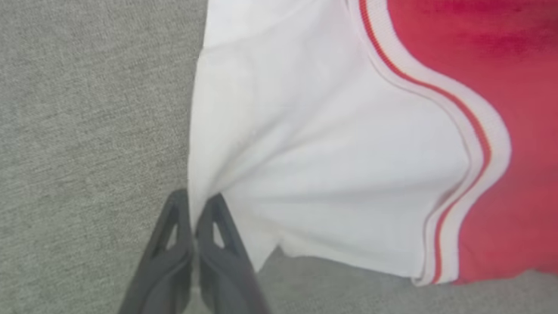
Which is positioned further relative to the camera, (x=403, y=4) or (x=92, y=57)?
(x=403, y=4)

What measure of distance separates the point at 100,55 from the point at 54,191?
6.4 centimetres

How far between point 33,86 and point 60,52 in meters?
0.02

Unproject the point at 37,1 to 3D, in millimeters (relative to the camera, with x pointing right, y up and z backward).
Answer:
(-112, 73, -157)

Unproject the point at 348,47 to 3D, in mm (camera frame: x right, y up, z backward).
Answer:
(28, 46, -166)

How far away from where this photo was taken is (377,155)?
0.493ft

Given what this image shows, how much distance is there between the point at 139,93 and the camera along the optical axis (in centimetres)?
15.4

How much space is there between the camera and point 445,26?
0.18 m

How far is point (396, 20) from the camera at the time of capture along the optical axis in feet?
0.57

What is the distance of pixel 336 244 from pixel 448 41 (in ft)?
0.34

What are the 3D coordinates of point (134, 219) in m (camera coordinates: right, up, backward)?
(-0.057, -0.025, -0.139)

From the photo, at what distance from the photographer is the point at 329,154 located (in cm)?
14.6

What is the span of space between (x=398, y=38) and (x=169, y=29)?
100 millimetres

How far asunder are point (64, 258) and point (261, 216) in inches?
3.06

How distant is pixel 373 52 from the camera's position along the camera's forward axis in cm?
16.9

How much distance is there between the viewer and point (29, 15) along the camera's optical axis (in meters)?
0.15

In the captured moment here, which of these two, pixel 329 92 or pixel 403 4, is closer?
pixel 329 92

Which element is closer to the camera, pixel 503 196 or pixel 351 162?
pixel 351 162

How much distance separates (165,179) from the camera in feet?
0.48

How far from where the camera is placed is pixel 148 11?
16.7cm

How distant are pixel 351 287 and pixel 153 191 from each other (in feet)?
0.29
